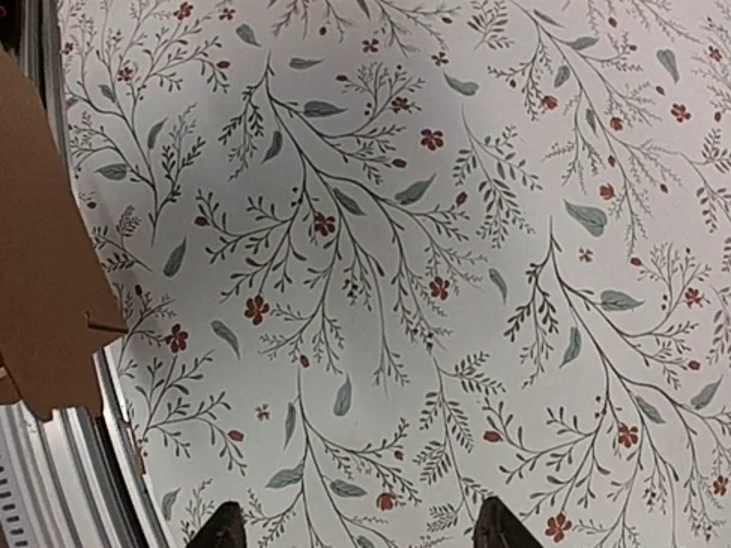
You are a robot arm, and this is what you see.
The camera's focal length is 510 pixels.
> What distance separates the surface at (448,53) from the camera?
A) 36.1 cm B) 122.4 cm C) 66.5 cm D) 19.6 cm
A)
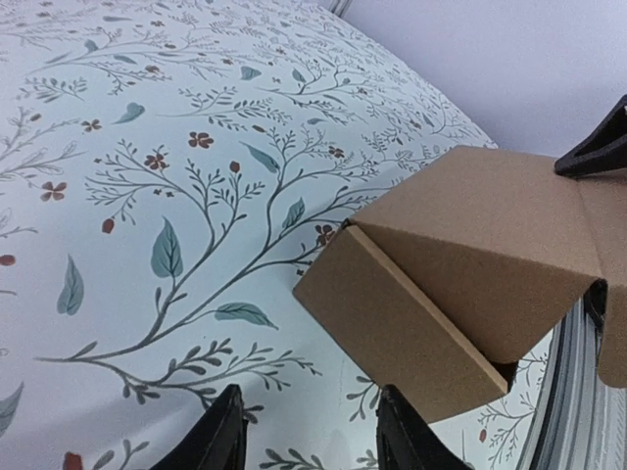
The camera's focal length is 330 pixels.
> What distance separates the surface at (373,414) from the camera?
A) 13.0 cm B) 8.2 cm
A)
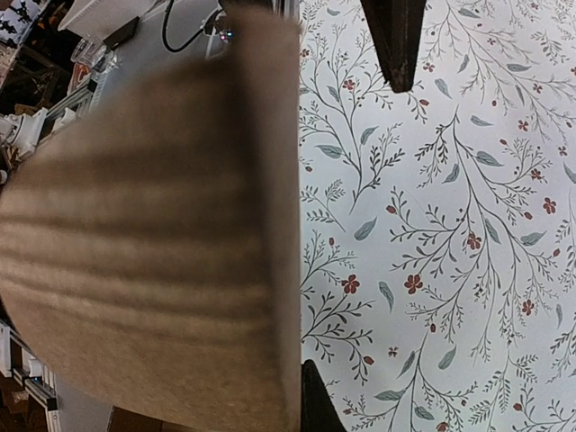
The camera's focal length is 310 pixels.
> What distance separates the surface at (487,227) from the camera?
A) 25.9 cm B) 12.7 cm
A)
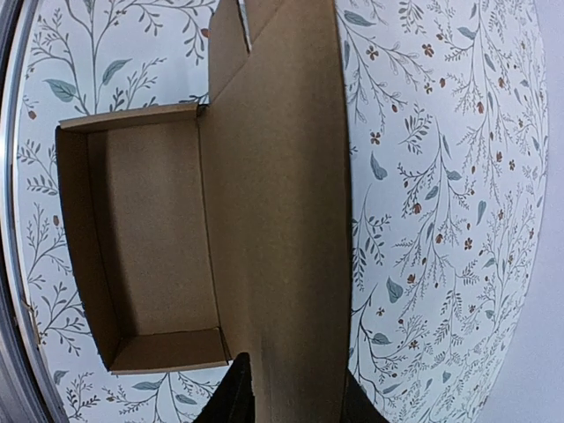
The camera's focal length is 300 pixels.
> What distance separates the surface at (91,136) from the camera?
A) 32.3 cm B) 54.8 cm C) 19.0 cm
C)
